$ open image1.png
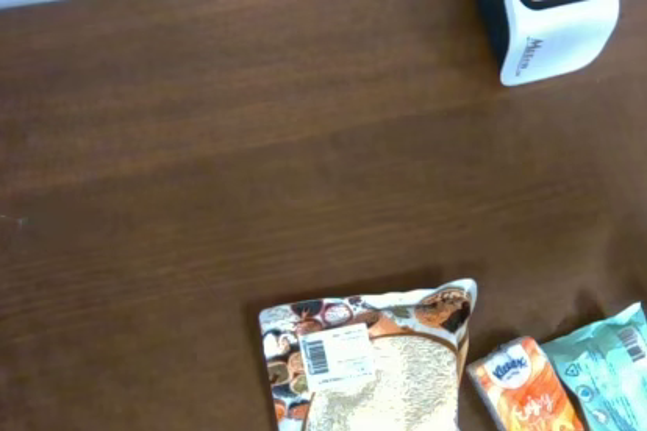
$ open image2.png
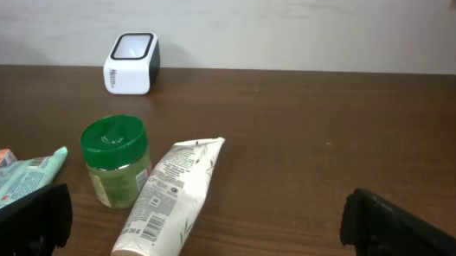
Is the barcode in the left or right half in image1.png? Right.
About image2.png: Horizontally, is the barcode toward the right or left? Left.
